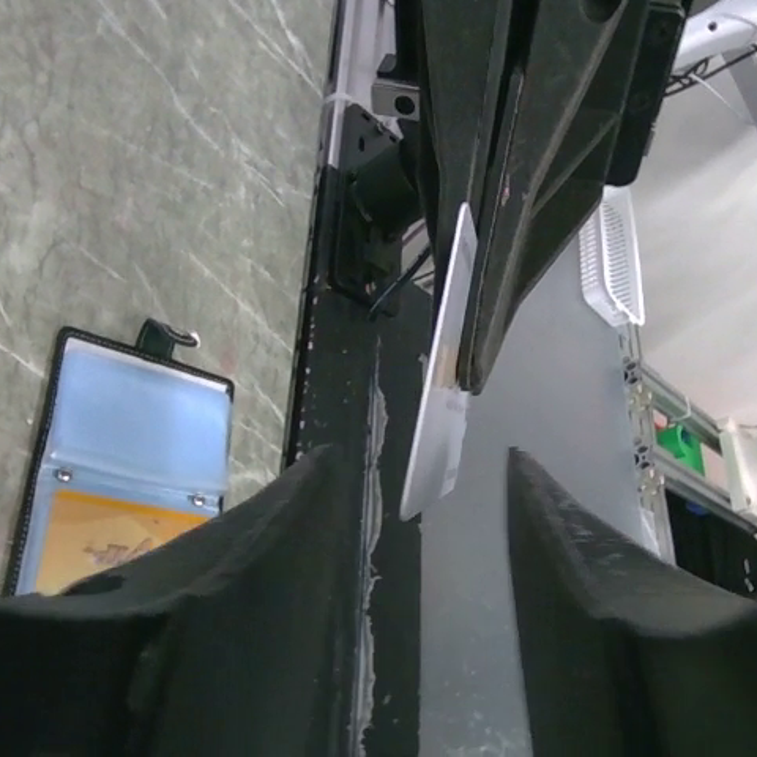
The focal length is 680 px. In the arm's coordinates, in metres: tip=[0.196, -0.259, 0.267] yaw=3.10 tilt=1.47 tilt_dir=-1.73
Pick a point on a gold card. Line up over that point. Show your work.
Gold card: at (101, 532)
Going straight down, the gripper lands at: (20, 616)
Error right in the picture ≈ 0.021 m
Error up in the picture ≈ 0.042 m
Picture right, in the arm's axes = (cos(yaw), sin(yaw)) = (cos(3.10), sin(3.10)) = (-0.999, 0.042)
Picture up, in the arm's axes = (-sin(yaw), cos(yaw)) = (-0.042, -0.999)
Move = error right × picture right + error up × picture up = 0.021 × (-0.999, 0.042) + 0.042 × (-0.042, -0.999) = (-0.023, -0.041) m
New position = tip + move = (0.196, -0.259) + (-0.023, -0.041) = (0.173, -0.300) m
Distance to move = √((-0.023)² + (-0.041)²) = 0.047 m
Lined up to begin with (within 0.02 m)? 0.047 ≥ 0.02, so no
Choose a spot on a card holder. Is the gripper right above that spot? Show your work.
Card holder: at (130, 464)
Going straight down, the gripper lands at: (20, 616)
Error right in the picture ≈ 0.027 m
Error up in the picture ≈ 0.080 m
Picture right, in the arm's axes = (cos(yaw), sin(yaw)) = (cos(3.10), sin(3.10)) = (-0.999, 0.042)
Picture up, in the arm's axes = (-sin(yaw), cos(yaw)) = (-0.042, -0.999)
Move = error right × picture right + error up × picture up = 0.027 × (-0.999, 0.042) + 0.080 × (-0.042, -0.999) = (-0.030, -0.079) m
New position = tip + move = (0.196, -0.259) + (-0.030, -0.079) = (0.166, -0.338) m
Distance to move = √((-0.030)² + (-0.079)²) = 0.085 m
Lined up (within 0.02 m)? 0.085 ≥ 0.02, so no
